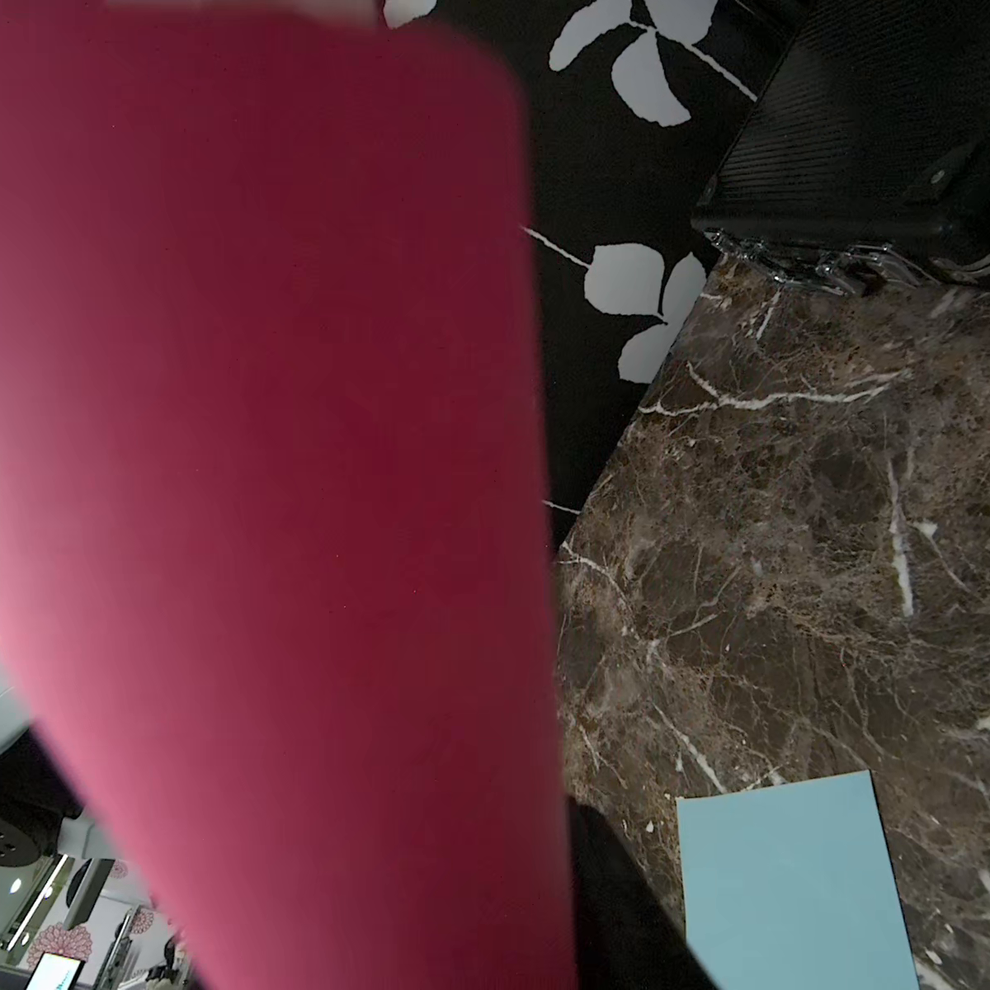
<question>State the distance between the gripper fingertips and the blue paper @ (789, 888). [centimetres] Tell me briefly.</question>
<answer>Something like 26.4cm.</answer>
